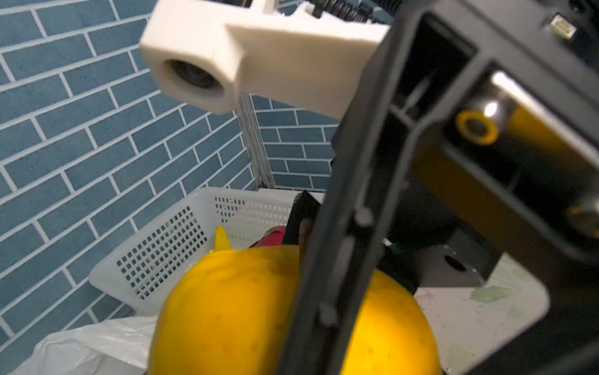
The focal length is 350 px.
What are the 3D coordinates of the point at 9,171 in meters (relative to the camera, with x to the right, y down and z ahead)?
(-0.391, -0.021, 0.457)

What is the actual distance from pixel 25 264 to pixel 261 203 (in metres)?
0.354

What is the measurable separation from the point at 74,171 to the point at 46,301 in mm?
181

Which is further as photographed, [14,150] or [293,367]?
[14,150]

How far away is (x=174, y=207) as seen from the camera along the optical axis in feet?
2.171

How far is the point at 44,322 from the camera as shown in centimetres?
50.9

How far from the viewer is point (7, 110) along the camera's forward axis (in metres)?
0.451

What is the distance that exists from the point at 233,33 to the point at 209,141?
70.7 centimetres

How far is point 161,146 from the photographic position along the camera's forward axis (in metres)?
0.665

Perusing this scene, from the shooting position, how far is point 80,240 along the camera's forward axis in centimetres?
54.6

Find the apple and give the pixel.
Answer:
(227,360)

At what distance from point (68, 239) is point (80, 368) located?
1.321 feet

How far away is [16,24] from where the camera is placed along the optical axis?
0.452 metres

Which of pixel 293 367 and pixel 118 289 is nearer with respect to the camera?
pixel 293 367

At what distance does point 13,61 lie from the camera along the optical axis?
452 mm

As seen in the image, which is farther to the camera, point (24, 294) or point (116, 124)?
point (116, 124)

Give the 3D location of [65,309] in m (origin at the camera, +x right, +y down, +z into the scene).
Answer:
(-0.361, 0.174, 0.535)

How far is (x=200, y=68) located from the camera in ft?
0.332
